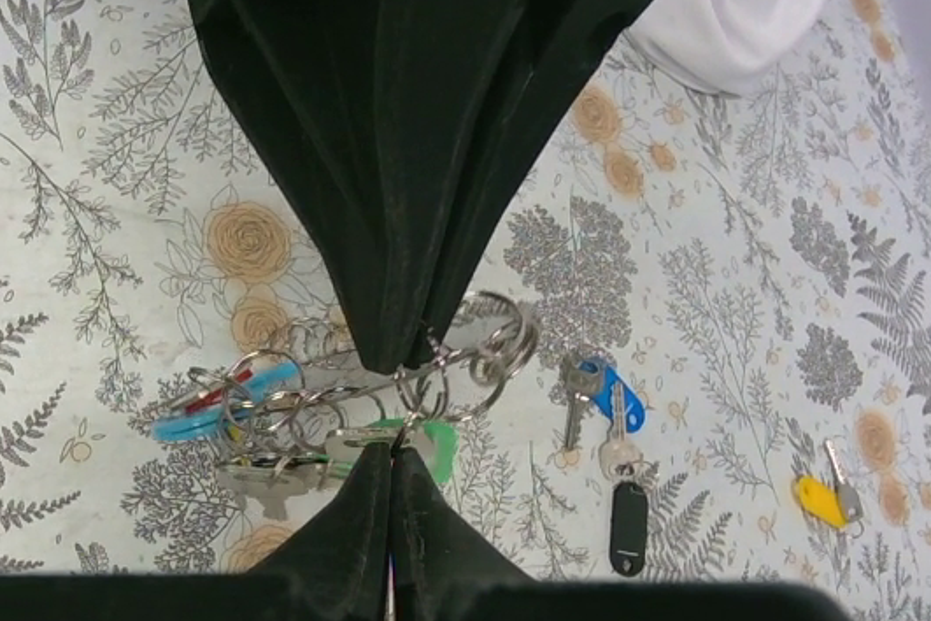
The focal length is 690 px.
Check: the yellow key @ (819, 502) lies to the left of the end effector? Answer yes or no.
No

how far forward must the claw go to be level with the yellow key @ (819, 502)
12.5 cm

